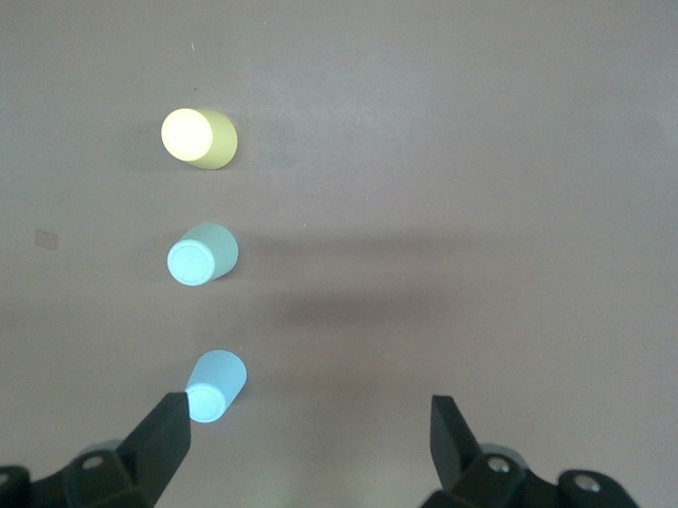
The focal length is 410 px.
The distance between the lens and the point at [123, 175] is 54.0 centimeters.
The z-distance from the camera to the point at [254, 292] is 57.7 centimeters.
The point at [367, 215] appears at a camera distance of 55.6 centimeters.
The distance separating the point at [397, 338] and the point at [238, 380] is roughly 23.3 centimeters.
The direct distance between the point at [482, 437] and the point at [618, 274] works out to 31.5 centimeters.
The camera sees the point at [618, 274] at a depth of 58.0 centimeters.
The estimated depth of the point at [238, 380] from the camera is 57.5 centimeters.
